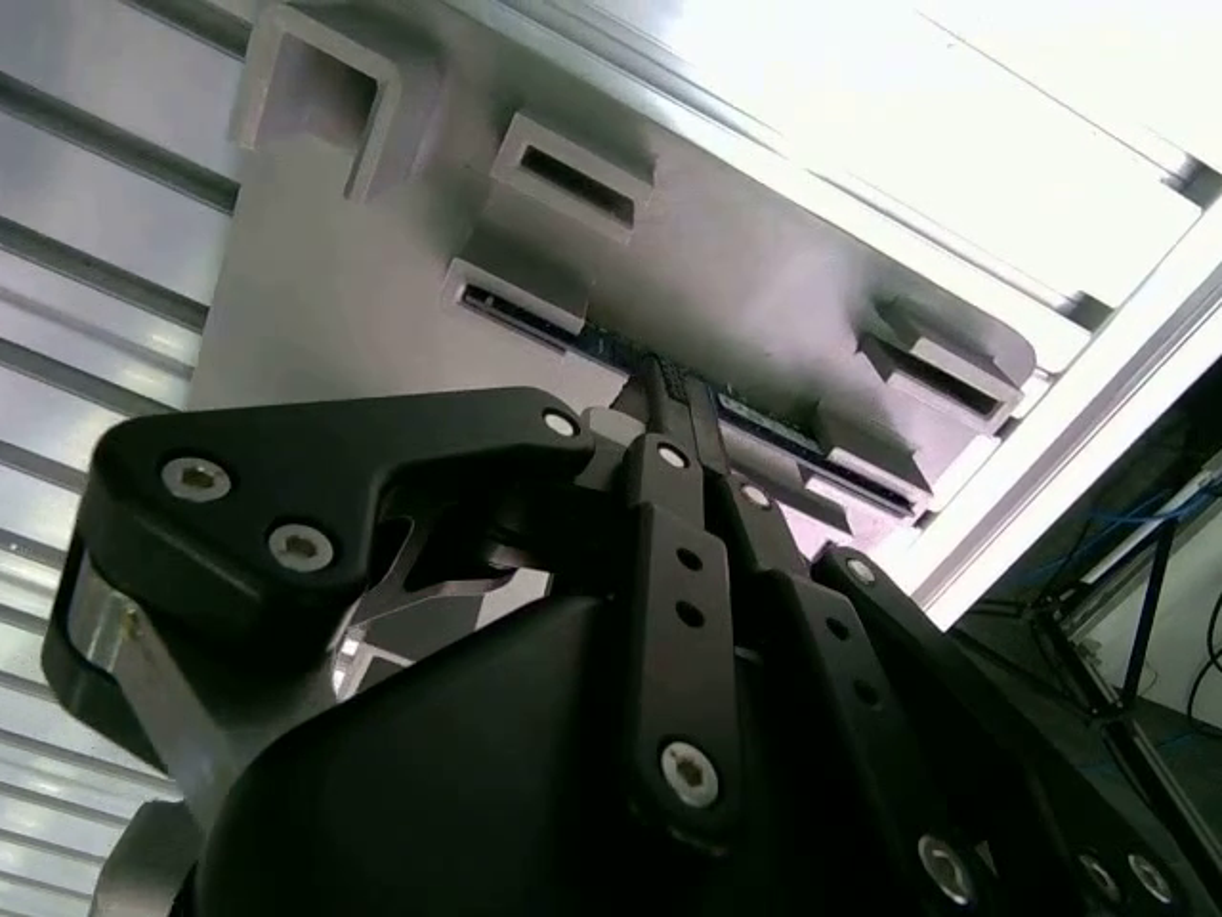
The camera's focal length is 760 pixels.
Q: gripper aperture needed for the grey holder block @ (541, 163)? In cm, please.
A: 1.4 centimetres.
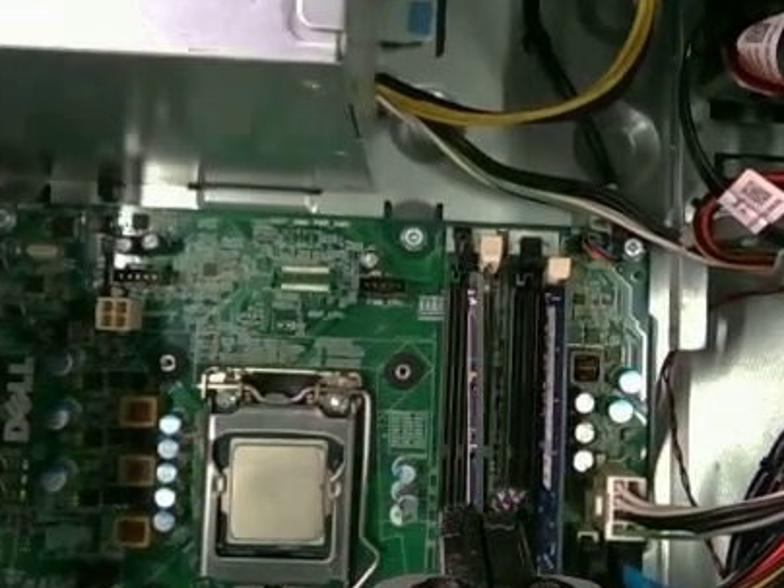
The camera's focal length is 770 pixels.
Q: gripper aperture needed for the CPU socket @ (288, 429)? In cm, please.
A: 4.6 centimetres.
